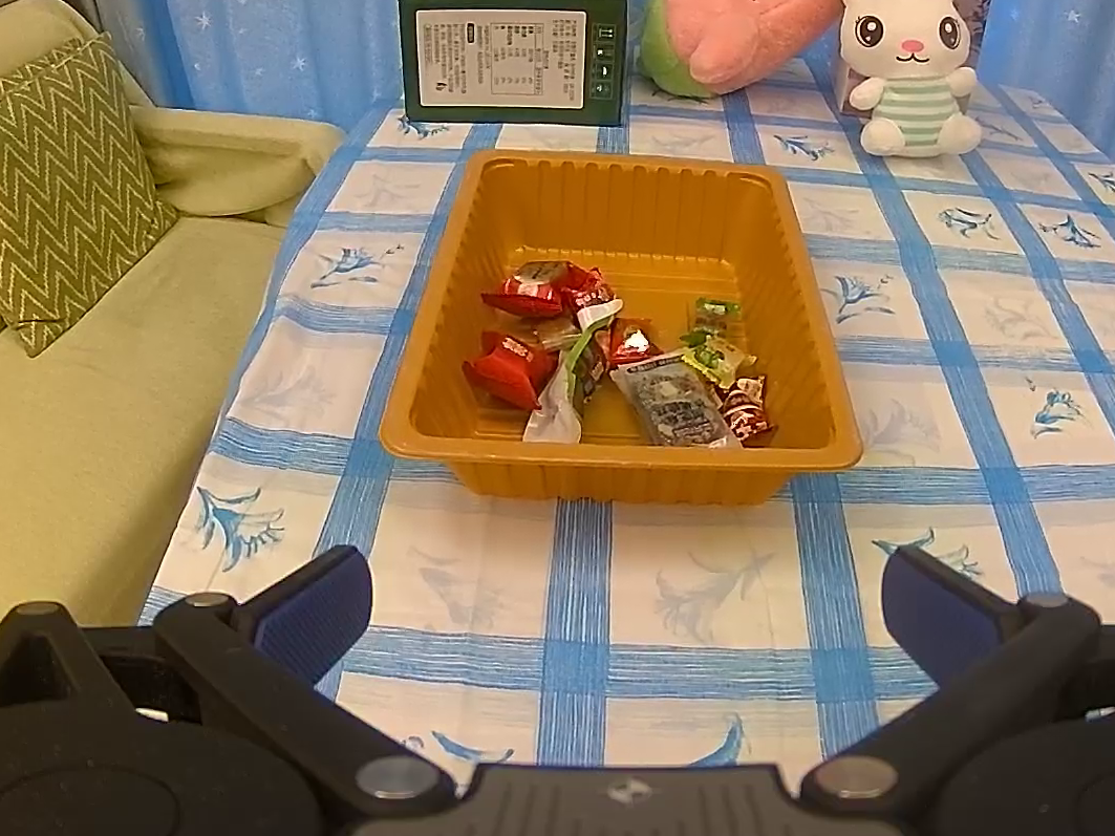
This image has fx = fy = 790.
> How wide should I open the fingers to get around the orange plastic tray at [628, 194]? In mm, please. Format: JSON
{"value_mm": 216}
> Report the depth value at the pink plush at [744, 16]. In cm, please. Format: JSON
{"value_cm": 69.4}
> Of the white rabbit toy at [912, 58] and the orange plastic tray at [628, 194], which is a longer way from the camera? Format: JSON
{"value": "white rabbit toy"}
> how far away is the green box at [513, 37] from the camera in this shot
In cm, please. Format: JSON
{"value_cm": 64.3}
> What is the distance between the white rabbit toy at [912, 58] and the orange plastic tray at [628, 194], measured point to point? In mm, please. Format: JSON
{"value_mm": 316}
